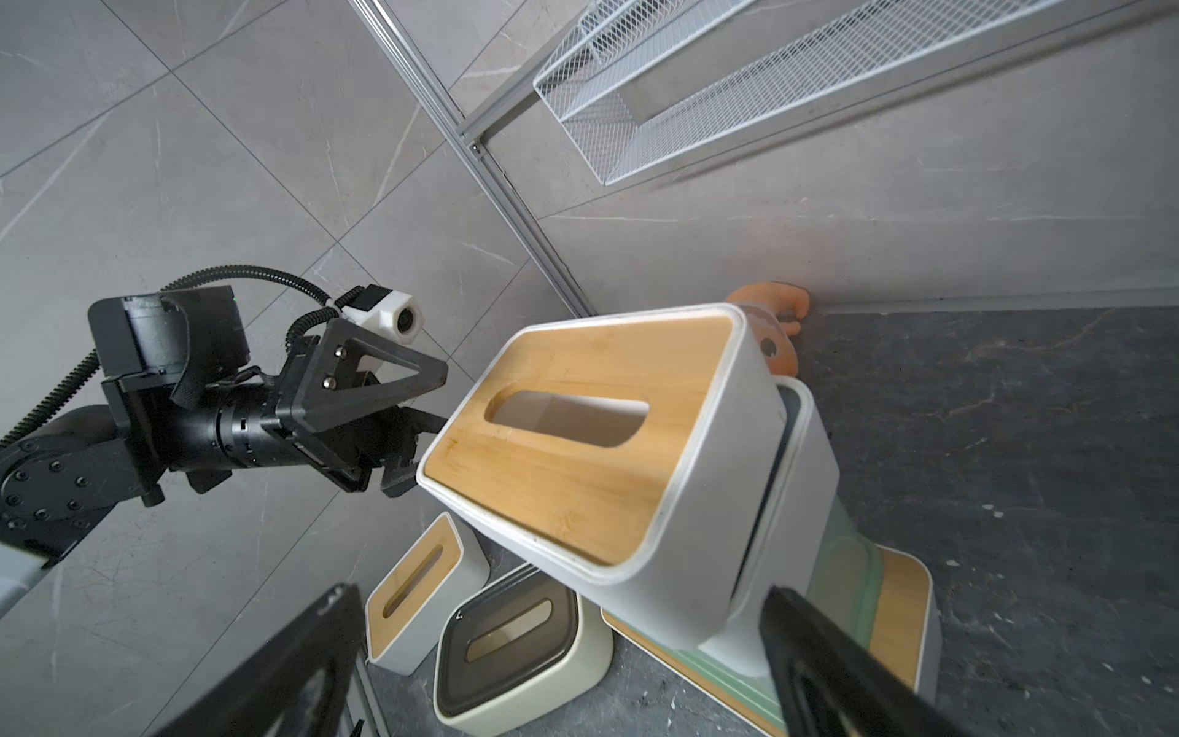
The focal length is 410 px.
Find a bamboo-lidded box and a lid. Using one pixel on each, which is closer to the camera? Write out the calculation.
Bamboo-lidded box: at (603, 449), depth ≈ 17.3 cm
Lid: at (509, 633), depth ≈ 44.2 cm
Comparison: 17.3 < 44.2
Answer: bamboo-lidded box
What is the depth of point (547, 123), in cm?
63.3
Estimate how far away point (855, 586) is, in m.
0.253
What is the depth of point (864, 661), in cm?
6.9
